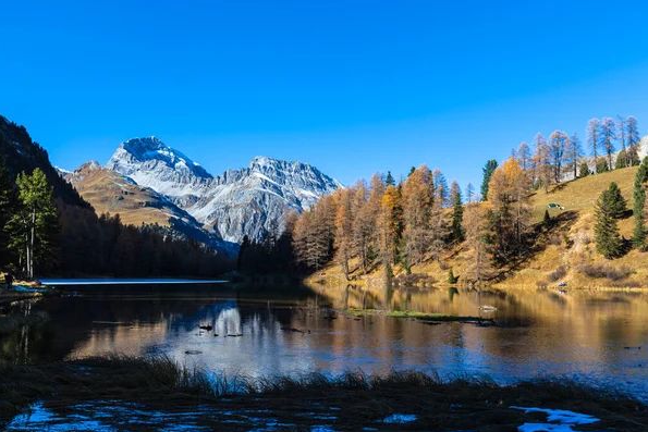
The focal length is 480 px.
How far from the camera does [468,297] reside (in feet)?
254

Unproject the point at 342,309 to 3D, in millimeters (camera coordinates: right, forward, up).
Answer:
(2248, 58484, -11392)

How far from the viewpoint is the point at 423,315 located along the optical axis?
5021cm

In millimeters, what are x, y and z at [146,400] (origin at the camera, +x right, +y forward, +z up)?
(-5821, 15796, -6079)

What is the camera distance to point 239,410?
14.4 metres

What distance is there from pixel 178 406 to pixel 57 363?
10.8 meters

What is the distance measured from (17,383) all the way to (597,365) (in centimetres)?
2837

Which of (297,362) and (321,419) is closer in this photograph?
(321,419)

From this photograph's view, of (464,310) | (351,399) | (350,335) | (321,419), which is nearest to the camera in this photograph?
(321,419)

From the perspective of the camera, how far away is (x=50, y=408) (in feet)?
45.9

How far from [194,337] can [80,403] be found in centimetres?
2324

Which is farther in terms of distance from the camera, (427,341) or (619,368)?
(427,341)

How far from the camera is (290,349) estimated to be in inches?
1276

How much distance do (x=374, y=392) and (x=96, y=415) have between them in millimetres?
9408

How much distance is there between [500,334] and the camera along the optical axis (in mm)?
38781

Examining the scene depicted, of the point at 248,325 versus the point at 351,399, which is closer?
the point at 351,399

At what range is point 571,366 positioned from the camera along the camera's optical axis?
89.0 feet

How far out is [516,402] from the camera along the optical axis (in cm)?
1618

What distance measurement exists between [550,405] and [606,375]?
11.3 meters

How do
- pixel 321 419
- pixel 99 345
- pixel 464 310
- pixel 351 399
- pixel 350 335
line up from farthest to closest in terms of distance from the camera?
pixel 464 310 → pixel 350 335 → pixel 99 345 → pixel 351 399 → pixel 321 419

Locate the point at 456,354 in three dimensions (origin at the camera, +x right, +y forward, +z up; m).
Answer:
(8.52, 30.92, -8.88)

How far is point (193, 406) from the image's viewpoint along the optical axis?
15.0 metres

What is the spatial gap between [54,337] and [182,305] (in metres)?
32.5
